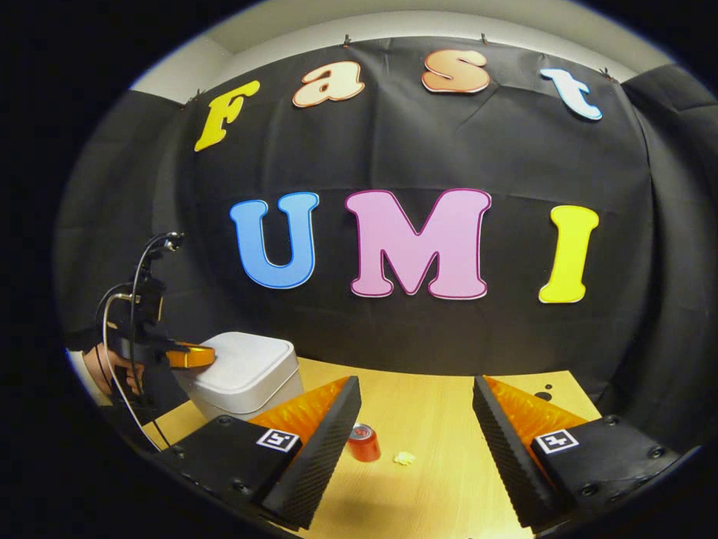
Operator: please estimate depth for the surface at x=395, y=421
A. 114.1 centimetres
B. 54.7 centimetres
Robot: B
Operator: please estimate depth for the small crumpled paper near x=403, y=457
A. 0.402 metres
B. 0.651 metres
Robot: A
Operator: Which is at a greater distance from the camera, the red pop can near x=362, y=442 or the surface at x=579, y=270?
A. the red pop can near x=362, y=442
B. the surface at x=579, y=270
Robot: B
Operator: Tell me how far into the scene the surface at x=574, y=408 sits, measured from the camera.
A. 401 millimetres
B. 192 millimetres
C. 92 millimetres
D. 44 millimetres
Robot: A
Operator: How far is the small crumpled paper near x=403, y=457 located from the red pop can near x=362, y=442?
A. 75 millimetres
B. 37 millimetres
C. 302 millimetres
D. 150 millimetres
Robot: D
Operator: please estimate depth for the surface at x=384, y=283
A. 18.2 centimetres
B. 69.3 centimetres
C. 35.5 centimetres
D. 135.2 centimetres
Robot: B
